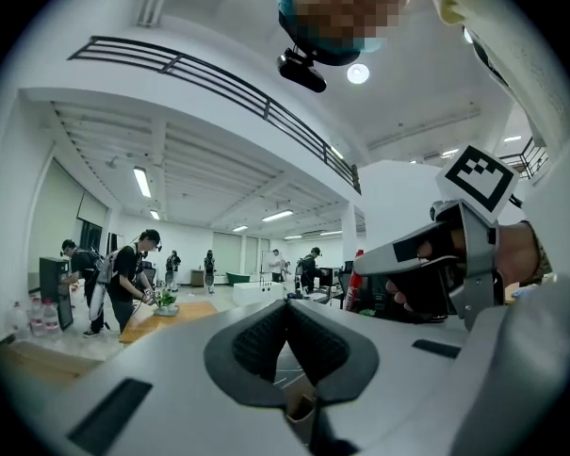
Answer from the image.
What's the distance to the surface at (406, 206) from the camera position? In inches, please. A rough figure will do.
115 inches
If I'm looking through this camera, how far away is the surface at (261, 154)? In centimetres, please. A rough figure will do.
178 centimetres
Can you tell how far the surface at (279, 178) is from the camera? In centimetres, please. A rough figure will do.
270 centimetres
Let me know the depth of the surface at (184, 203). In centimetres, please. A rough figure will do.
388 centimetres
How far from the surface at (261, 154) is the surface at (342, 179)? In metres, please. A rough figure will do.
2.10 metres
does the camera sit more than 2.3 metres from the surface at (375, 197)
yes
